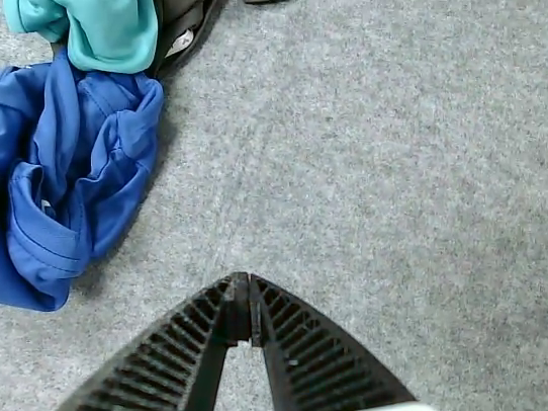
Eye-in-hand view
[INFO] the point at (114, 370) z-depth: 9.0 cm
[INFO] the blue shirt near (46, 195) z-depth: 27.1 cm
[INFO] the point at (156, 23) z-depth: 29.2 cm
